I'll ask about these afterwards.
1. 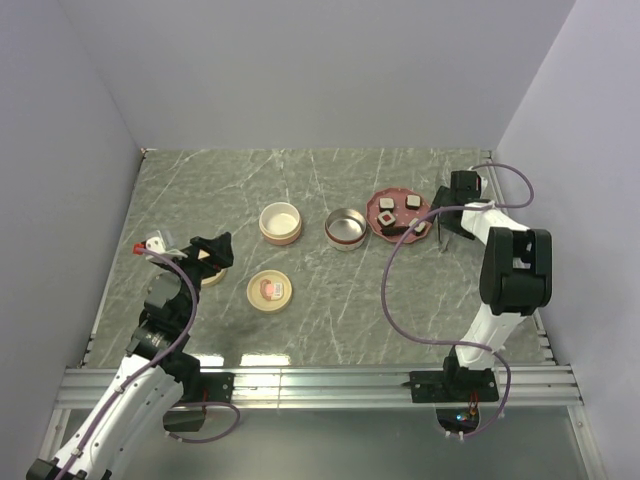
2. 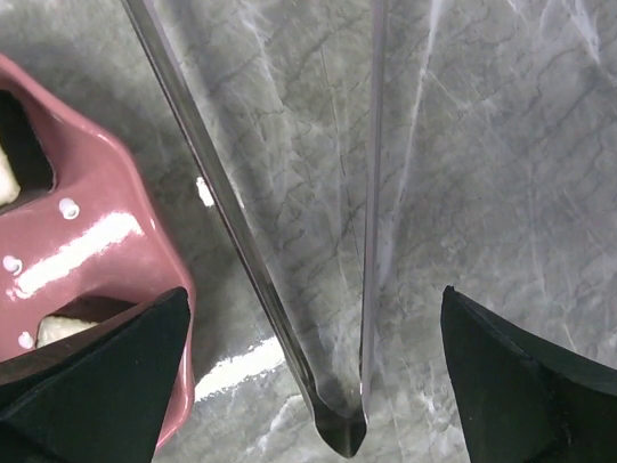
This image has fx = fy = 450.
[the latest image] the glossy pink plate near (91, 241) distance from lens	17.4 centimetres
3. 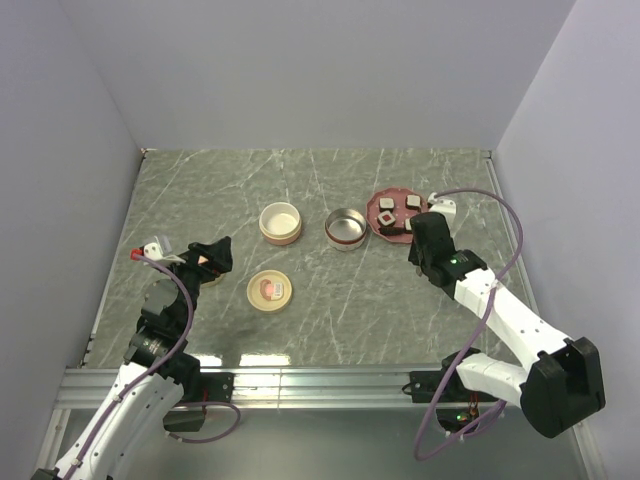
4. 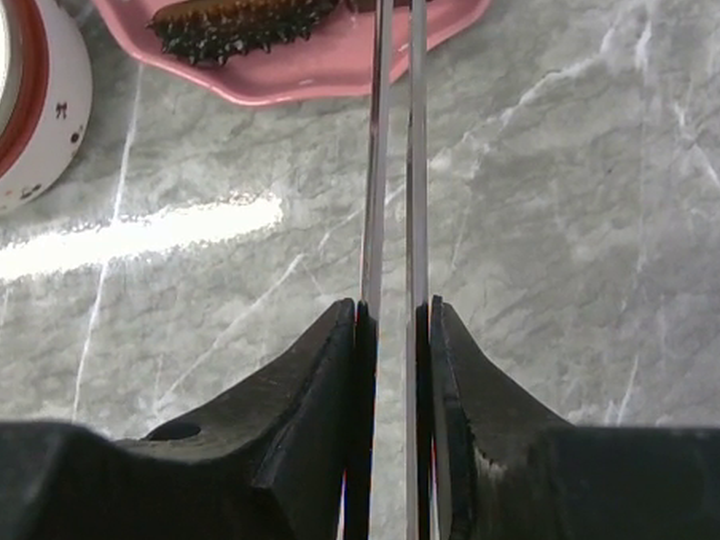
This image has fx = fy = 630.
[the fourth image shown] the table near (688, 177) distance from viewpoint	25.7 centimetres
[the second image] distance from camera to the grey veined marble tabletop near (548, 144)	16.2 centimetres
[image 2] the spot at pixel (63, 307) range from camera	16.6 centimetres
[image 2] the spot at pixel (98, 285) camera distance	17.8 centimetres
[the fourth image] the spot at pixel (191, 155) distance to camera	27.8 centimetres
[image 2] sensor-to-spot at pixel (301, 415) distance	19.3 centimetres
